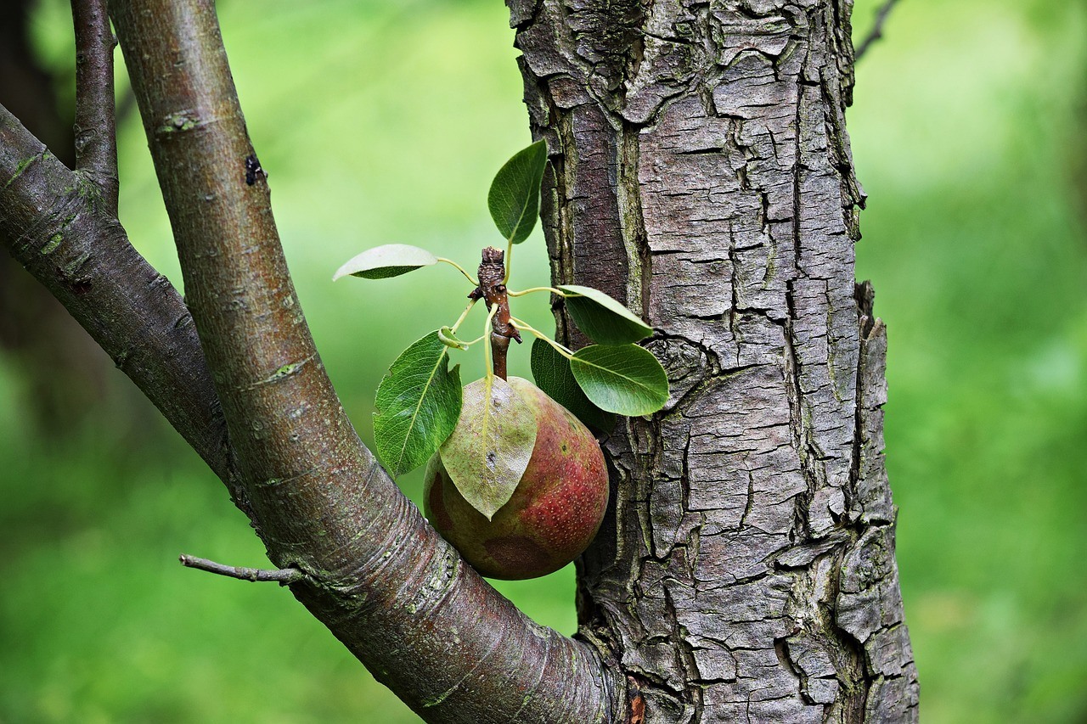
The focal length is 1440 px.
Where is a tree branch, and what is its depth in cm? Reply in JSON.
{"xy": [243, 572], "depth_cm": 50.4}
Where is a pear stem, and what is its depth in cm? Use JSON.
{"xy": [498, 301], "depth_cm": 57.8}
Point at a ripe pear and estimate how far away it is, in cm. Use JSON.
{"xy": [534, 503], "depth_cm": 56.1}
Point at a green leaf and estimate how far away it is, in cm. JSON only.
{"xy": [489, 444], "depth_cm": 55.7}
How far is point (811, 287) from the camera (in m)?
0.598
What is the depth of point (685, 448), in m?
0.595
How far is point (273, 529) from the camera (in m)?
0.534
